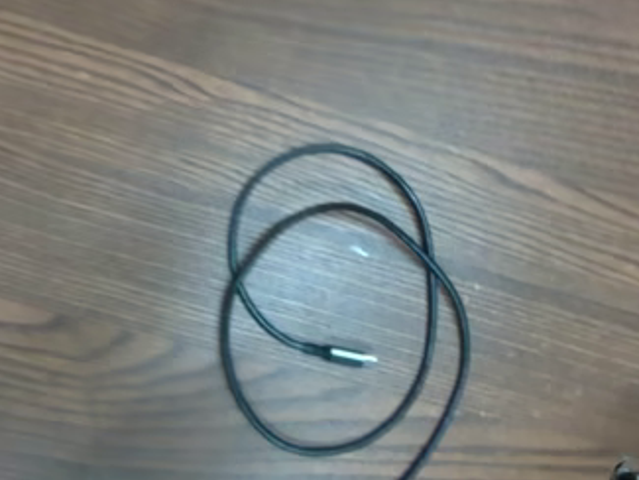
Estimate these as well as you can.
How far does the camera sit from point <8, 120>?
Somewhere near 36.6cm.

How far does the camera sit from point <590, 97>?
Somewhere near 43.9cm.

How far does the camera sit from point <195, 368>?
Somewhere near 37.1cm.

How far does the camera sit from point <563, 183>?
Somewhere near 42.9cm.

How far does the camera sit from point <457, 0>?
Somewhere near 42.8cm.

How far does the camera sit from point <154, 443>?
Somewhere near 36.2cm.

